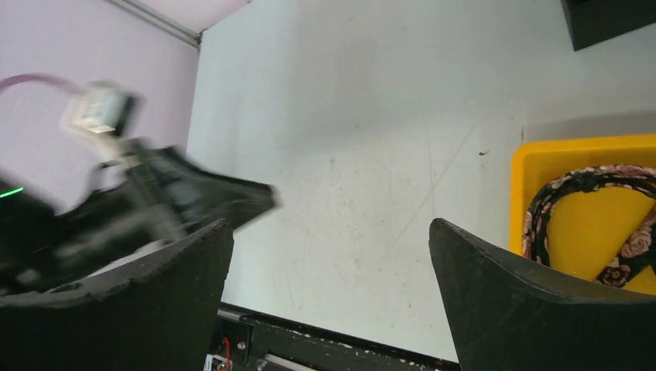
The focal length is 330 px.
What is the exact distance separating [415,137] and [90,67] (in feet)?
2.652

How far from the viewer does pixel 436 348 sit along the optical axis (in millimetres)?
405

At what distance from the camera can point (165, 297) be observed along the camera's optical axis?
3.55 inches

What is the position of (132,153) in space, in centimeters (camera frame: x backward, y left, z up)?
(-24.5, 14.7, 2.4)

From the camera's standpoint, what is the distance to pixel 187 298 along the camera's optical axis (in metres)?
0.104

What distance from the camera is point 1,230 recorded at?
0.714ft

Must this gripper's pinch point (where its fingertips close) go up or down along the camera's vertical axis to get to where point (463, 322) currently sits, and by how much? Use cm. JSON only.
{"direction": "down", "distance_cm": 2.8}

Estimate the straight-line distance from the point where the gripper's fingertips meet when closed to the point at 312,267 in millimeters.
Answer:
417

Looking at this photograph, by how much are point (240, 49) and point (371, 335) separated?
689 mm

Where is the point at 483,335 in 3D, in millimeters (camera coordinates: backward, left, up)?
(-97, -45, -44)

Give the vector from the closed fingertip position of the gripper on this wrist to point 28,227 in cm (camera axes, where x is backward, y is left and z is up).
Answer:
(-8.3, 21.3, -1.2)

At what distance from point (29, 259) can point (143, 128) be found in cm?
72.4

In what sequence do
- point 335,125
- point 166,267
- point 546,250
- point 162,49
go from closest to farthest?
point 166,267 → point 546,250 → point 335,125 → point 162,49

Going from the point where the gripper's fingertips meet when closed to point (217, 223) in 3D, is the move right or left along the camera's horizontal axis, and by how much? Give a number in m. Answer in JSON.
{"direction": "left", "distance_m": 0.046}

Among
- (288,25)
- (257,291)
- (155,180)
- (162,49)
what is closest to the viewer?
(155,180)

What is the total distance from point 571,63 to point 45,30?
101.2cm

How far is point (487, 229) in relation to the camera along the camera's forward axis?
39.2 cm

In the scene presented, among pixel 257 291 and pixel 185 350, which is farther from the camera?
pixel 257 291

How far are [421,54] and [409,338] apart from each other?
1.296 feet

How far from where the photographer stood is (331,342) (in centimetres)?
49.9

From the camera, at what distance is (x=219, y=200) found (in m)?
0.268

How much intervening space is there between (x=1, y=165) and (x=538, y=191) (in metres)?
0.957

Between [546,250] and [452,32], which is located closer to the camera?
[546,250]

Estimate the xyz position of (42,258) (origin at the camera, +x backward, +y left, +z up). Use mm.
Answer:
(-250, 219, -55)

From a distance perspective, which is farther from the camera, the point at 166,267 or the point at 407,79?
the point at 407,79

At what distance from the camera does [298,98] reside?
638 millimetres

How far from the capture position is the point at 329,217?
54.2cm
